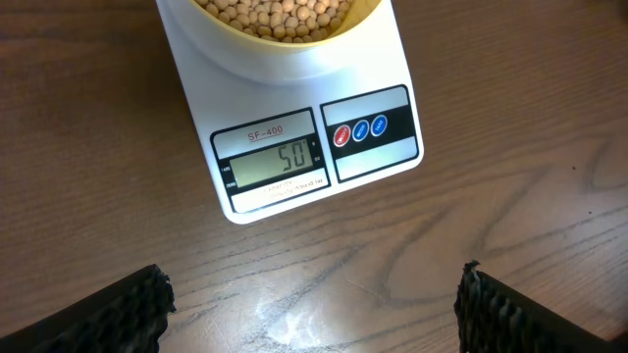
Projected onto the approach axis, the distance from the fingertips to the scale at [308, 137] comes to 131 millimeters.
